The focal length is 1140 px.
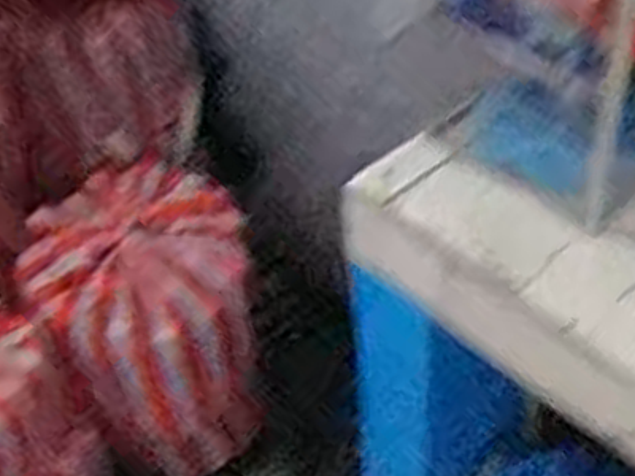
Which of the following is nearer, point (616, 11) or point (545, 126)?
point (616, 11)

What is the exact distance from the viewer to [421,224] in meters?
1.161

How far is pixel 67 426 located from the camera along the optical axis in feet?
4.996

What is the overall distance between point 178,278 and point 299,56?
1.164 feet

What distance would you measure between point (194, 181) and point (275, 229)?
0.133 m

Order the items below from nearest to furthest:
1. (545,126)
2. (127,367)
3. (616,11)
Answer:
(616,11) → (545,126) → (127,367)

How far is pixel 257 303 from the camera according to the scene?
5.401 ft

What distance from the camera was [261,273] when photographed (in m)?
1.642

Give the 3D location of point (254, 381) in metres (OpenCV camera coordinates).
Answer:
(-0.092, 0.211, 1.667)

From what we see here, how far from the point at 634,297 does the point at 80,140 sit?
90.6 centimetres

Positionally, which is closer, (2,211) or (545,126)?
(545,126)

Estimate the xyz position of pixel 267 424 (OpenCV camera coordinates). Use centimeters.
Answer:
(-7.6, 28.5, 173.2)

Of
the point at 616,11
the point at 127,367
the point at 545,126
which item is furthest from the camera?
the point at 127,367

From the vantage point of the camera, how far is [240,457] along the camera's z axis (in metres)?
1.741

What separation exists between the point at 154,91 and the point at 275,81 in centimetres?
19.2

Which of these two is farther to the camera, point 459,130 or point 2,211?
point 2,211

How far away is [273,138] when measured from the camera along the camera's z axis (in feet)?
5.324

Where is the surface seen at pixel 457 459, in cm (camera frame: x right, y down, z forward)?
(19.0, 30.0, 151.9)

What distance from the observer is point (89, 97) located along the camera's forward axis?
1657 mm

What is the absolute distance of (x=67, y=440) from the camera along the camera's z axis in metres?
1.546

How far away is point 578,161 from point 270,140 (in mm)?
604

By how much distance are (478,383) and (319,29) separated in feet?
1.744

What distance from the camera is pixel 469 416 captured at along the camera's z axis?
148.3 centimetres
